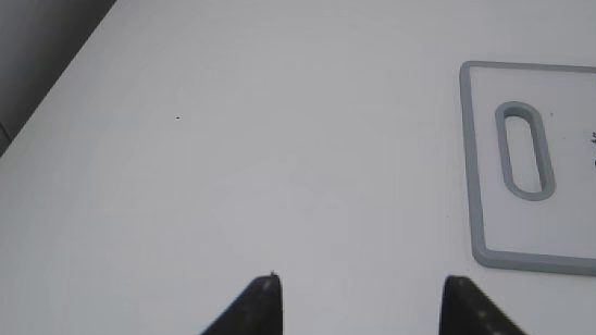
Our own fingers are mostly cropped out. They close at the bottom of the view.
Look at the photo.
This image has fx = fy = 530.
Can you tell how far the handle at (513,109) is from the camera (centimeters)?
48.6 centimetres.

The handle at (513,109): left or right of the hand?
Right.

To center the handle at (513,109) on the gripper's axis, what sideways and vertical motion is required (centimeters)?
Right: 14.3 centimetres, down: 4.1 centimetres.

